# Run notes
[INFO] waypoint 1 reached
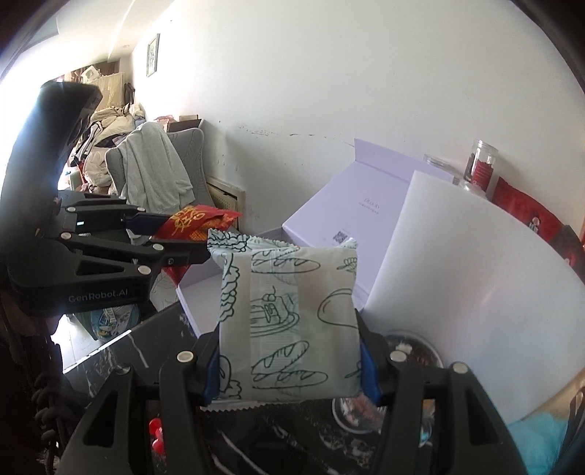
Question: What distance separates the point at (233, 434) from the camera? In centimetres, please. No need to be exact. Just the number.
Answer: 19

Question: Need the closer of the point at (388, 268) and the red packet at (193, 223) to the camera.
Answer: red packet at (193, 223)

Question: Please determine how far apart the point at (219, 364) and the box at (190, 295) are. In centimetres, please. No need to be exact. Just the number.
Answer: 30

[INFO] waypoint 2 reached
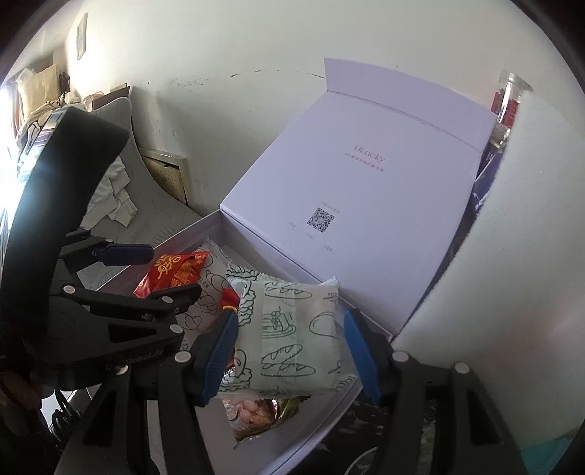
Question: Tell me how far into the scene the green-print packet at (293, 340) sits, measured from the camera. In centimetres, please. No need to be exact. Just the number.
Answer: 12

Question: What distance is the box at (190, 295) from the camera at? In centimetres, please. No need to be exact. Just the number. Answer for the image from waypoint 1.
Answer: 35

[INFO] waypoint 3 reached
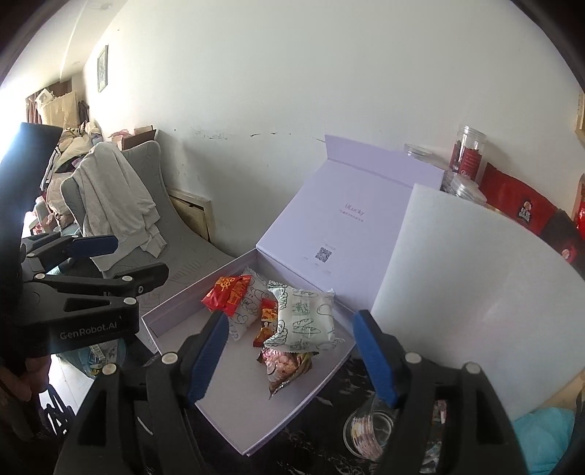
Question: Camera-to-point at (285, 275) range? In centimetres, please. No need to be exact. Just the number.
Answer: 36

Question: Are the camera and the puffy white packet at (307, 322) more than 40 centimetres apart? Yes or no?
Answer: no

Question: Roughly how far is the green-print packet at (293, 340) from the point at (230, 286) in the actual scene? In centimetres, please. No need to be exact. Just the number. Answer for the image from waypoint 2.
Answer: 10

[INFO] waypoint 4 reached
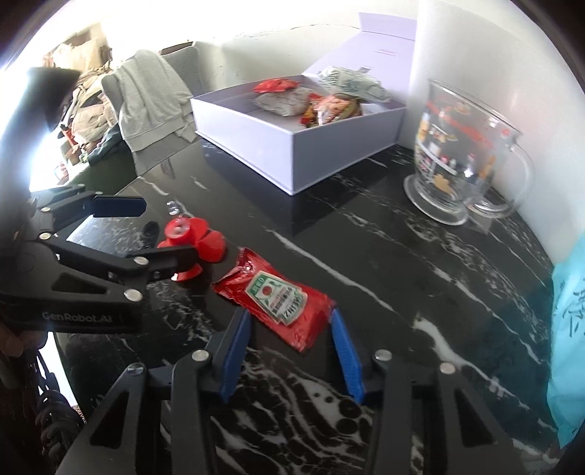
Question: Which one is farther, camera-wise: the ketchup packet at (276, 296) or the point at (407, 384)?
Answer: ketchup packet at (276, 296)

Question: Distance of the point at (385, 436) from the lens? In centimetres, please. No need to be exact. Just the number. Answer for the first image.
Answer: 4

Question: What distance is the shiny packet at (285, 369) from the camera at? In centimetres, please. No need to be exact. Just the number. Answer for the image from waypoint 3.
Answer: 23

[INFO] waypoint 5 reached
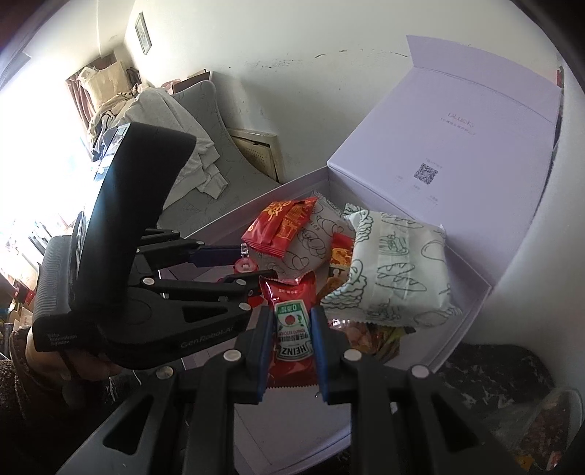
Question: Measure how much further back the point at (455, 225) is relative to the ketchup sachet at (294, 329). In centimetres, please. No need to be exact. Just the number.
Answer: 4

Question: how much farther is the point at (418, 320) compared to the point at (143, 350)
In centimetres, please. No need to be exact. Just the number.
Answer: 3

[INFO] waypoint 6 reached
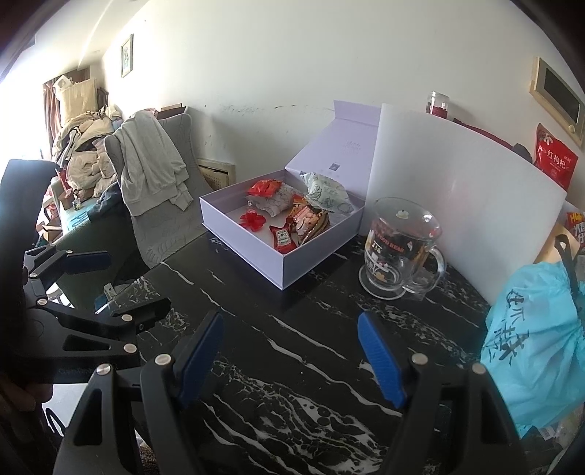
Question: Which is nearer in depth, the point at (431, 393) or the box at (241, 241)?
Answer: point at (431, 393)

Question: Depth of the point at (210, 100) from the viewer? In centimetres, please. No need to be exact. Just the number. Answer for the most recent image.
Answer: 82

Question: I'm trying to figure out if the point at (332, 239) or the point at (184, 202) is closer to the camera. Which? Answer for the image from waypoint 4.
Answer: point at (332, 239)

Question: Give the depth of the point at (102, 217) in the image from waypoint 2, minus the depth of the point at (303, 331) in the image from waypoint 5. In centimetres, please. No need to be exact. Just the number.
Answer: 43

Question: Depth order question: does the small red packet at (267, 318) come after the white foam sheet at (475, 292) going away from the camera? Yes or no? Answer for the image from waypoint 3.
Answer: yes

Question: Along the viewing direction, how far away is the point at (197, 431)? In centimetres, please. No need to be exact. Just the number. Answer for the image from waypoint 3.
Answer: 20

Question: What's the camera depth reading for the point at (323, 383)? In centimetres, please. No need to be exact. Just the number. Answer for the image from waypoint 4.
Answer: 11

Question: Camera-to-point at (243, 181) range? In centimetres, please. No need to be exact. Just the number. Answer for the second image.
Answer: 25

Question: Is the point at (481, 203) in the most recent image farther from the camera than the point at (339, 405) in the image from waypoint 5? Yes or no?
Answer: yes

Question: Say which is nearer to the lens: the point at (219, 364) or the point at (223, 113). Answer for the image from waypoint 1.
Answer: point at (219, 364)

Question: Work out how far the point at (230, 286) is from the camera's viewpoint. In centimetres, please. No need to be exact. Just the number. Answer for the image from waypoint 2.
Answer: 20

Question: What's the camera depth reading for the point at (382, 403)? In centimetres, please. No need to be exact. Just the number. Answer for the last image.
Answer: 18

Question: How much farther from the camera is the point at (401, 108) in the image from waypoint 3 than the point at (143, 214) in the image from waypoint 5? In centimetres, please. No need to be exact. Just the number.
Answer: 27

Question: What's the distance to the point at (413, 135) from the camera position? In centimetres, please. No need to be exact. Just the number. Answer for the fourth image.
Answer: 25

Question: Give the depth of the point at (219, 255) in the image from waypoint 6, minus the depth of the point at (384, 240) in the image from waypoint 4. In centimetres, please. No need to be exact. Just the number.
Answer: 19

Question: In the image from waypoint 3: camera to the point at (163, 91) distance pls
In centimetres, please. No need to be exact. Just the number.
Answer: 65

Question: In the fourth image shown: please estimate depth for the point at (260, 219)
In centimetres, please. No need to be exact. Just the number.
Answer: 18

